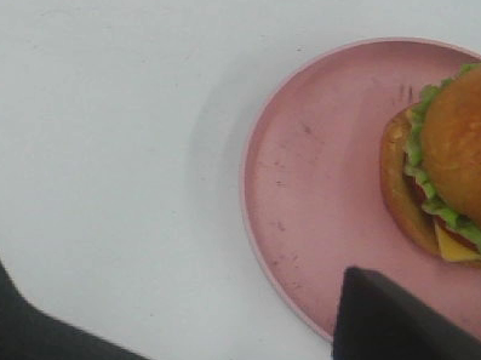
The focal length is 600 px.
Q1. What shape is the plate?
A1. Round

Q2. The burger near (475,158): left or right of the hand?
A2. Right.

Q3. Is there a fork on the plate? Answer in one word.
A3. No

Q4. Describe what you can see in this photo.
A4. A burger with lettuce and a yellow slice that looks like cheese sits on a pink plate, partly cut off by the right edge of the photo. The plate rests on a plain white surface. Dark gripper fingers show along the bottom of the view.

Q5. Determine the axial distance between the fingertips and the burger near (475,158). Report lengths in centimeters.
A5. About 17.6 cm.

